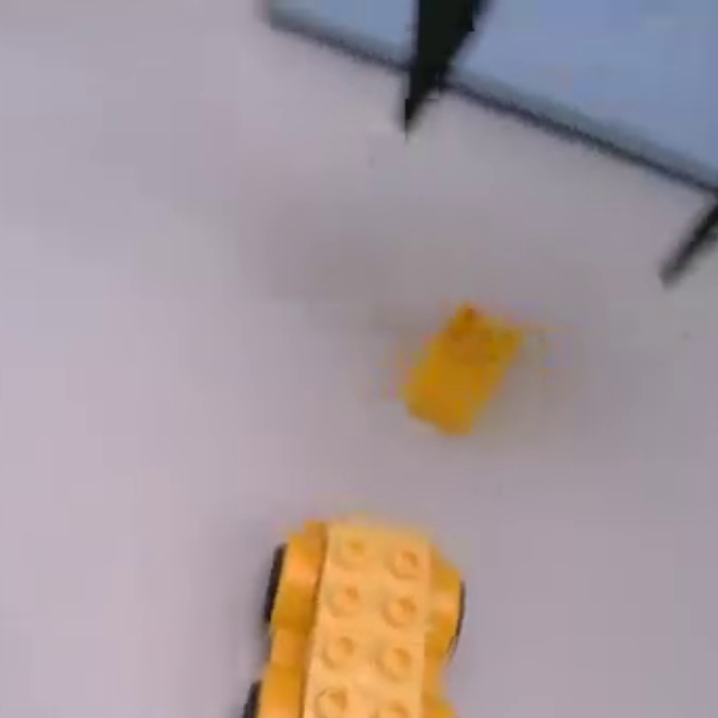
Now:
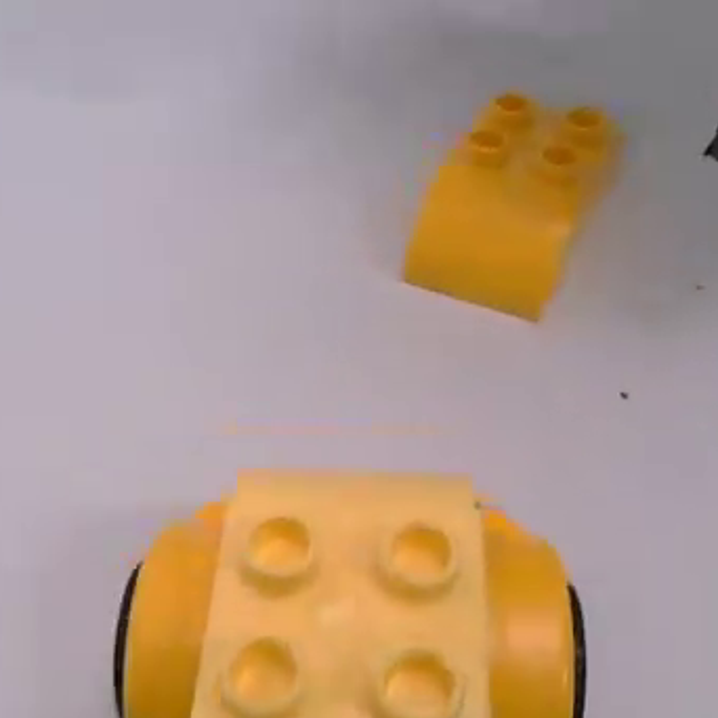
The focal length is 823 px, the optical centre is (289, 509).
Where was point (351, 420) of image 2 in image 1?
[364, 482]
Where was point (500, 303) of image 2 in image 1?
[447, 425]
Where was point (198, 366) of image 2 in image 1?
[284, 437]
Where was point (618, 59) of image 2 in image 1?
[536, 267]
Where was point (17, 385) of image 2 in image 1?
[184, 433]
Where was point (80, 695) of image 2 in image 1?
[230, 603]
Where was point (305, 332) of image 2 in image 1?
[342, 426]
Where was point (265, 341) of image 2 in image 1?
[320, 428]
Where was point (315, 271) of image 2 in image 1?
[349, 388]
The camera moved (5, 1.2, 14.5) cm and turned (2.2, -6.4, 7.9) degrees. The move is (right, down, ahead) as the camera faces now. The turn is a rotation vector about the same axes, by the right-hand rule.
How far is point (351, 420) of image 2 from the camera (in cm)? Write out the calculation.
Same point in image 1: (364, 482)
Lens distortion: small
Without the rotation = (364, 482) rotated by (-2.2, 6.4, -7.9) degrees = (455, 497)
Shift in x = 455 - 351 = 104 px
Pixels from centre = 455 - 289 = 166 px
Depth = (focal length · move right - pixels from centre · move ahead) / shift = (823 · 5 - 166 · 14.5) / 104 = (4115 - 2407) / 104 = 1708 / 104 = 16.4 cm
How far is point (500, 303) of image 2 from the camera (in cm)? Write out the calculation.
Same point in image 1: (447, 425)
Lens distortion: small
Without the rotation = (447, 425) rotated by (-2.2, 6.4, -7.9) degrees = (532, 427)
Shift in y = 427 - 303 = 124 px
Pixels from centre = 427 - 509 = -82 px
Depth = (focal length · move down - pixels from centre · move ahead) / shift = (823 · 1.2 - (-82) · 14.5) / 124 = (987.6 - (-1189)) / 124 = 2176.6 / 124 = 17.6 cm
